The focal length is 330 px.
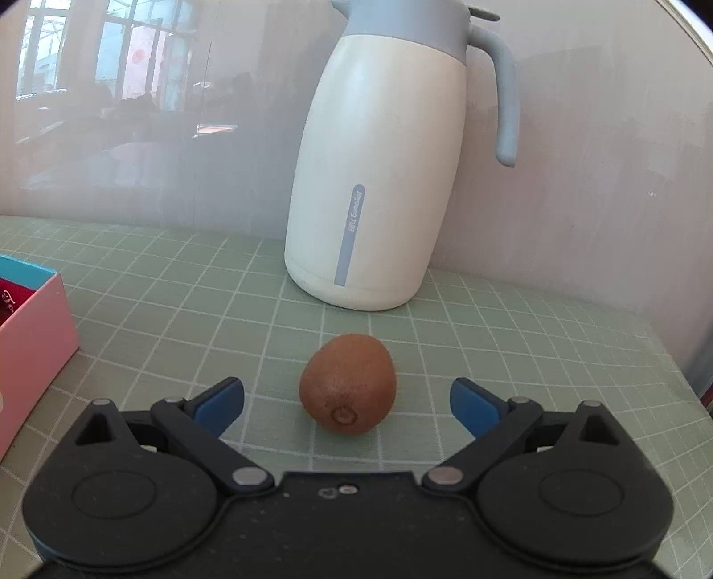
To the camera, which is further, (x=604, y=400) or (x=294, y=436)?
(x=604, y=400)

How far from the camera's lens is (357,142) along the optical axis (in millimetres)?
201

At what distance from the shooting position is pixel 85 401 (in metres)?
0.14

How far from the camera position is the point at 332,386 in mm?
145

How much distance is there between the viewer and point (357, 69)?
183 mm

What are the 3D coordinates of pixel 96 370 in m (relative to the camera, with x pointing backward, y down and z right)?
(-0.158, 0.042, -0.156)

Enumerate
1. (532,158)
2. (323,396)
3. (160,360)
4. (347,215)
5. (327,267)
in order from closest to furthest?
1. (323,396)
2. (160,360)
3. (347,215)
4. (327,267)
5. (532,158)

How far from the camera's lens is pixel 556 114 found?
275mm

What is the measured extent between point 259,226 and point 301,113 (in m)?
0.13

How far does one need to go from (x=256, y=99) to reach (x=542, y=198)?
0.34 metres

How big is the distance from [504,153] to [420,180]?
73 millimetres

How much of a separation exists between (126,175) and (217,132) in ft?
0.44

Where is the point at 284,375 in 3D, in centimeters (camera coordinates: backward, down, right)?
(-19.5, 4.4, -3.9)

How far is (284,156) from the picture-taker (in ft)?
1.04

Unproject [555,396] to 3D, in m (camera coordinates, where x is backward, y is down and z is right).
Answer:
(-0.219, 0.075, 0.164)

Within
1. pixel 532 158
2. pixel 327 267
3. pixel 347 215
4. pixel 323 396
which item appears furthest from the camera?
pixel 532 158

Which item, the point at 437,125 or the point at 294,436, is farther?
the point at 437,125

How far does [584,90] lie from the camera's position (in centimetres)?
25.3

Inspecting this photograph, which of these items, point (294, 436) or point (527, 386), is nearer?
point (294, 436)

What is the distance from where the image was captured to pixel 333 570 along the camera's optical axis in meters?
0.04

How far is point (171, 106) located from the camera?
0.28m

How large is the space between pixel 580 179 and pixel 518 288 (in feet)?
0.54

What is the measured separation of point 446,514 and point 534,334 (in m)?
0.29
